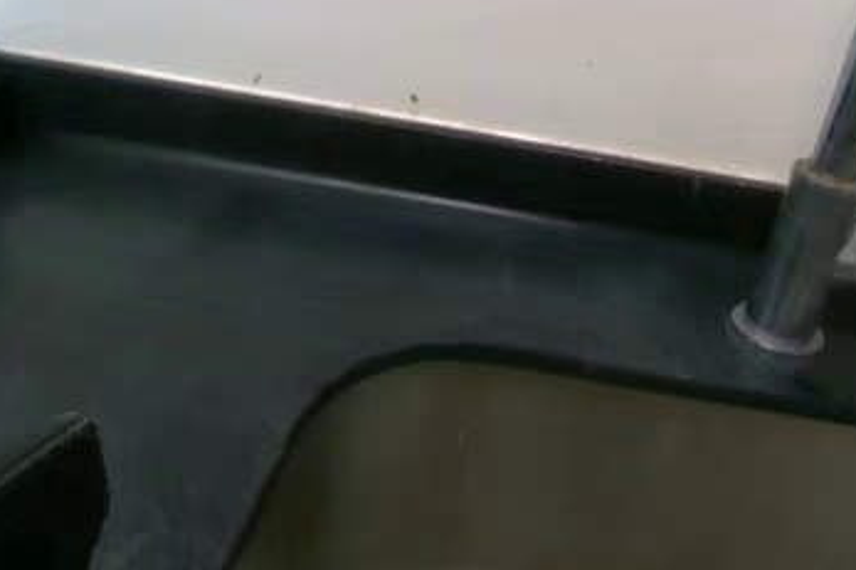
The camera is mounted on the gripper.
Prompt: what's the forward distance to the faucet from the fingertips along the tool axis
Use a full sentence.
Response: The approach-axis offset between the TCP and the faucet is 25.8 cm.

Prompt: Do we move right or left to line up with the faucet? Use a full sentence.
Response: Compared with the jaws, the faucet is off to the right.

